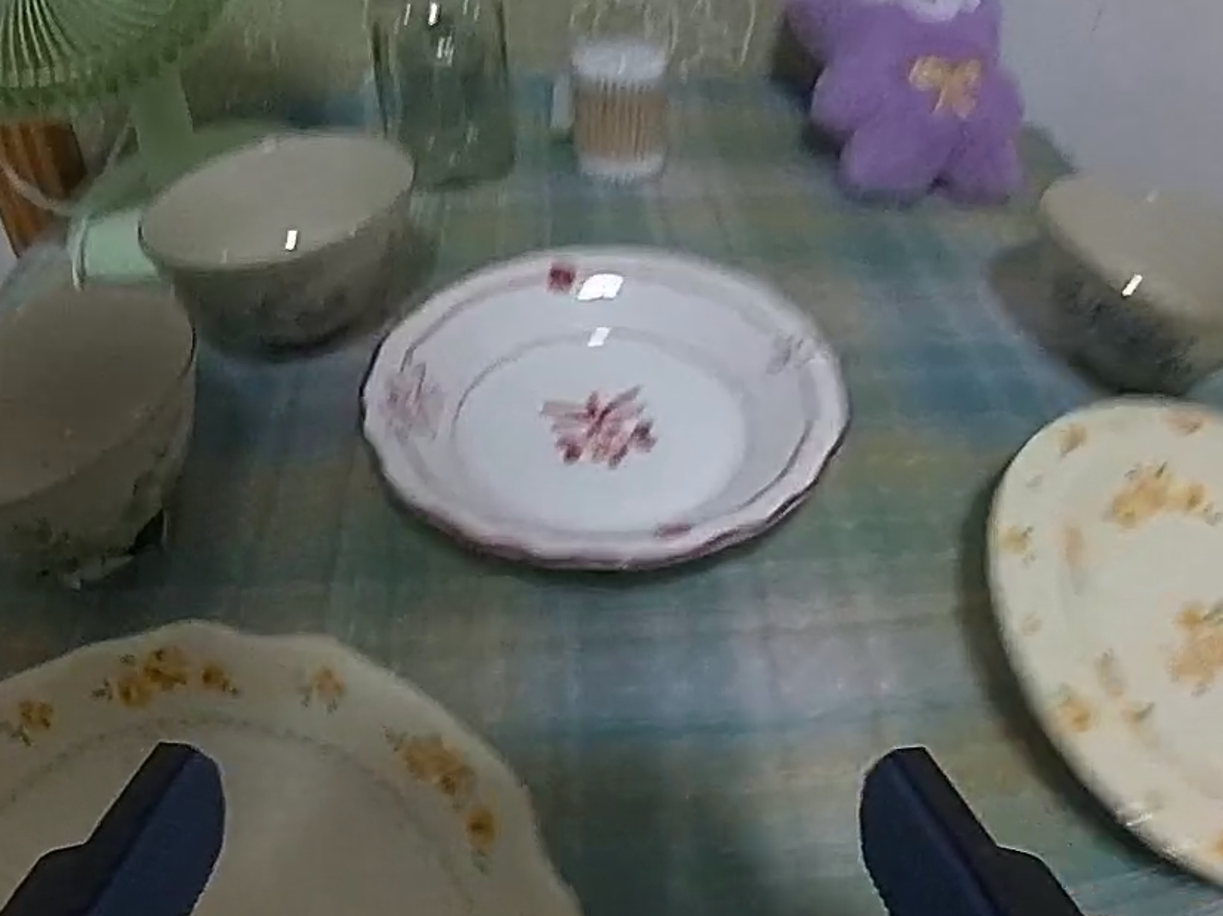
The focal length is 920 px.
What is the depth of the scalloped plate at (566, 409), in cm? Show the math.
Real span ≈ 17.2 cm
Edges: (363, 409), (846, 409)
Apparent span = 846 − 363 = 483 px
Depth = focal length × real span / apparent span = 920 × 17.2 / 483 = 32.8 cm
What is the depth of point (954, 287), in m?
0.418
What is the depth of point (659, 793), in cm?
24.9
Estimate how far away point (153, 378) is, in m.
0.317
